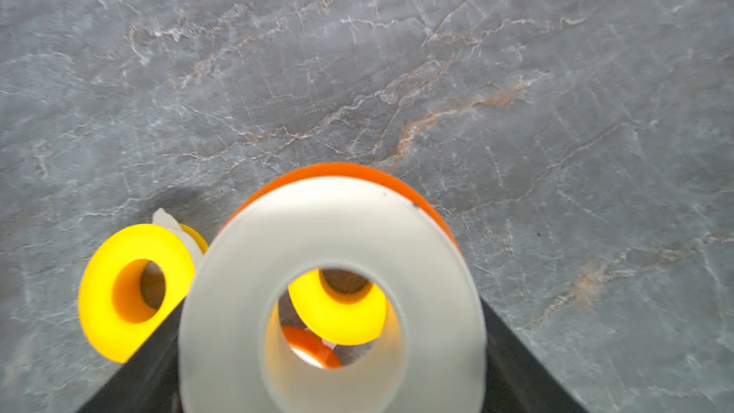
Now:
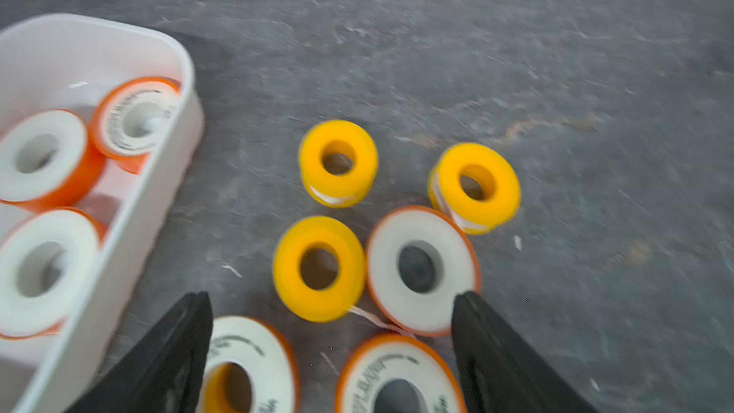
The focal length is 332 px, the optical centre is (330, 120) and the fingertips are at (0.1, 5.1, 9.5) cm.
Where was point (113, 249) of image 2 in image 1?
out of view
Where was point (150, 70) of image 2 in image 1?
out of view
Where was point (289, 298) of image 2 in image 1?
out of view
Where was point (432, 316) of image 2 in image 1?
out of view
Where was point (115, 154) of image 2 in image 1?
out of view
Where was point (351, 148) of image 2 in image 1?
[158, 266]
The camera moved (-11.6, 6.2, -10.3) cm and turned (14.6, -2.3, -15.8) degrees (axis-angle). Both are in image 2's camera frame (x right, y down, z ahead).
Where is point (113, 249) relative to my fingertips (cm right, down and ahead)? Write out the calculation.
In image 1: out of view, so can't triangulate
Depth ≈ 17.9 cm
Right of the camera ≈ -11.7 cm
Down from the camera ≈ 6.5 cm
Offset = (right, down, depth) − fingertips = (-11.7, 6.5, 17.9) − (0.1, 5.1, 9.5) = (-11.8, 1.4, 8.4) cm
Would closing now pinch that exact spot? no
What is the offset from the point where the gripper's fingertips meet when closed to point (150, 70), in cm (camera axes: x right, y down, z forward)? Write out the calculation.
In image 1: out of view, so can't triangulate
Depth ≈ 27.9 cm
Right of the camera ≈ -15.1 cm
Down from the camera ≈ -3.8 cm
Offset = (right, down, depth) − fingertips = (-15.1, -3.8, 27.9) − (0.1, 5.1, 9.5) = (-15.2, -8.9, 18.4) cm
Would closing now pinch that exact spot? no
